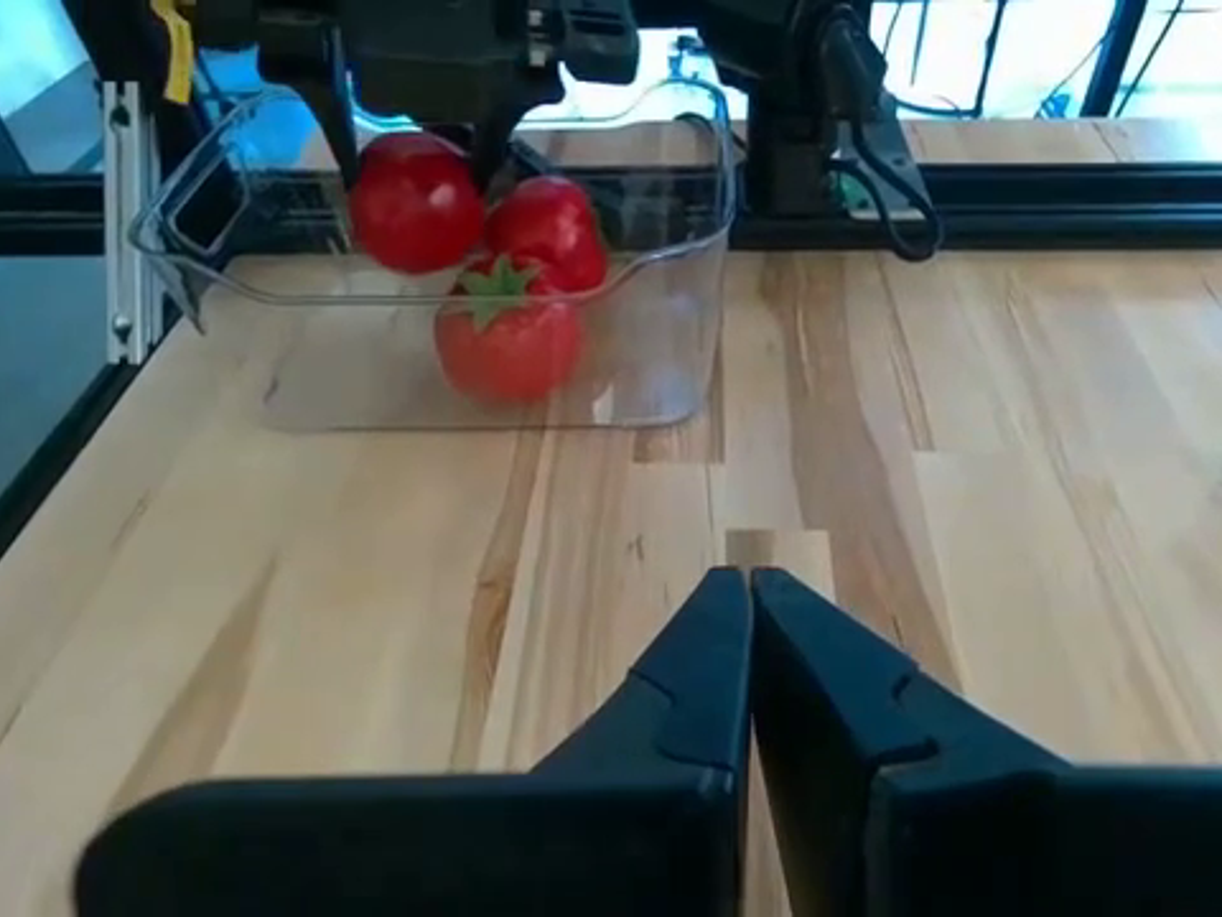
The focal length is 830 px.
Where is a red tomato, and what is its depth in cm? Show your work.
Location: (416, 199)
Opposite edges: (350, 202), (482, 202)
Apparent size = 482 - 350 = 132 px
Real size ≈ 5.9 cm
Distance = focal length × real size / apparent size = 830 × 5.9 / 132 = 37.1 cm
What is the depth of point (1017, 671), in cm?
31.0
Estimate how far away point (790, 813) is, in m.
0.082
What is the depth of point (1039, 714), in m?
0.298
